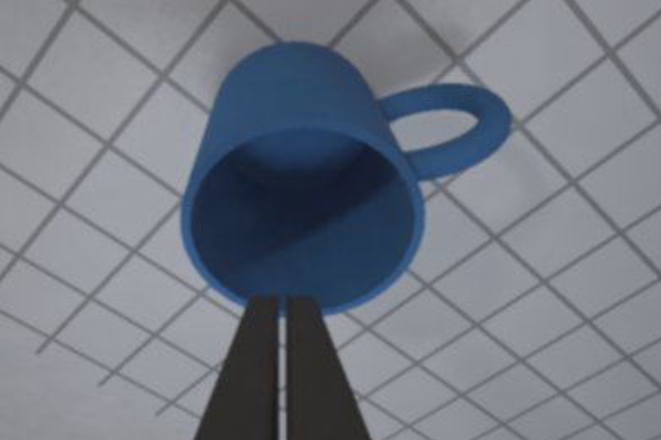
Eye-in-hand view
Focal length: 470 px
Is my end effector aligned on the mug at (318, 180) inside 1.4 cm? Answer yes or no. no
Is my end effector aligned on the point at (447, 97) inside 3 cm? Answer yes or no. no
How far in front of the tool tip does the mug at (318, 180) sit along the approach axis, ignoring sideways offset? 10.6 cm
